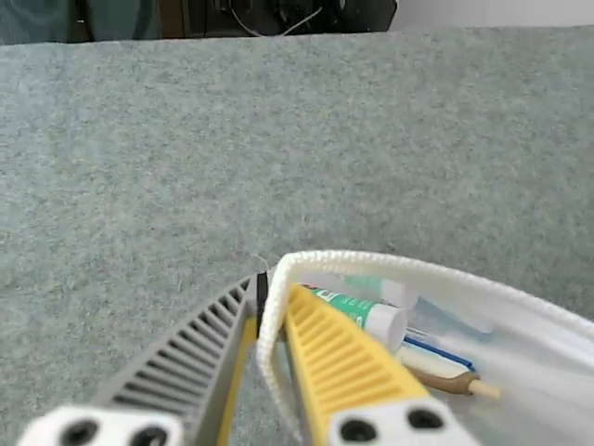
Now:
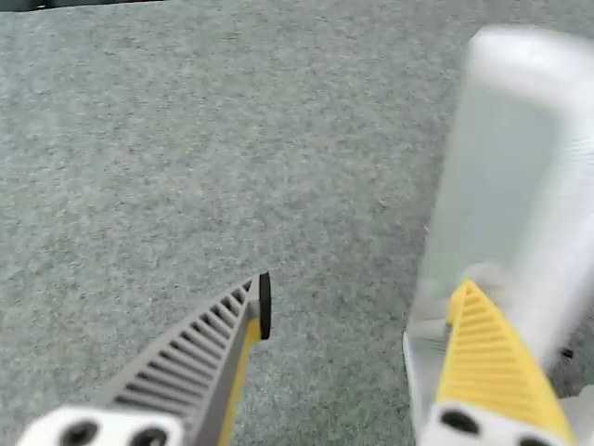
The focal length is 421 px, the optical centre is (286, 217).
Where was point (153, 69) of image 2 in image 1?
[188, 104]
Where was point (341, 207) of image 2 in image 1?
[352, 247]
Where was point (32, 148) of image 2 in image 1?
[76, 172]
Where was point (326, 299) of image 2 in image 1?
hidden
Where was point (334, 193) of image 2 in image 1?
[348, 233]
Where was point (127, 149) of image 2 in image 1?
[160, 179]
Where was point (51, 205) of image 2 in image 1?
[89, 227]
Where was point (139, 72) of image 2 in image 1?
[175, 106]
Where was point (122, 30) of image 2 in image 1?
[163, 66]
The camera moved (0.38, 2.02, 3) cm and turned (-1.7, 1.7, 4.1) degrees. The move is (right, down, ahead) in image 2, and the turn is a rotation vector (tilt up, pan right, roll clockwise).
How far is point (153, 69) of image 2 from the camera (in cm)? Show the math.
Same point in image 1: (188, 104)
Lens distortion: small
With the camera's turn undone = (188, 104) rotated by (1.7, -1.7, -4.1) degrees = (165, 97)
Disparity in y = 97 - 69 = 28 px
Pixels from centre = 97 - 217 = -120 px
Depth = (focal length × move down - pixels from centre × move ahead) / disparity = (421 × 2.02 - (-120) × 3) / 28 = (850.42 - (-360)) / 28 = 1210.42 / 28 = 43.2 cm
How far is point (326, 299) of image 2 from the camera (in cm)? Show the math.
Same point in image 1: hidden, so can't triangulate
Estimated depth ≈ 32.8 cm
